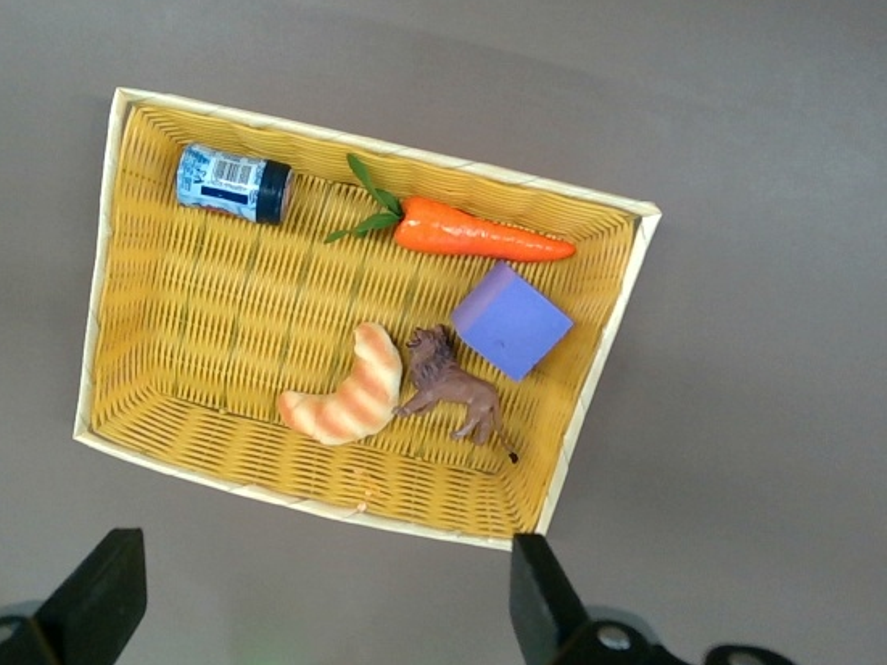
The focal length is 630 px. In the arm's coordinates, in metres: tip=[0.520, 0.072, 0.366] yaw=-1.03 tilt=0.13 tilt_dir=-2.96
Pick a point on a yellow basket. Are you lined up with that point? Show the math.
Yellow basket: at (219, 313)
Where the gripper would land: (378, 288)
Gap right in the image ~ -0.134 m
Gap up in the image ~ -0.021 m
Image right, in the arm's axes = (cos(yaw), sin(yaw)) = (cos(-1.03), sin(-1.03)) = (0.515, -0.857)
Image up, in the arm's axes = (-sin(yaw), cos(yaw)) = (0.857, 0.515)
Move = gap right * image right + gap up * image up = -0.134 * (0.515, -0.857) + (-0.021) * (0.857, 0.515) = (-0.087, 0.104) m
New position = tip + move = (0.520, 0.072) + (-0.087, 0.104) = (0.433, 0.176) m
Length of the move = sqrt((-0.087)**2 + 0.104**2) = 0.136 m
Lined up (within 0.02 m)? 0.136 >= 0.02, so no
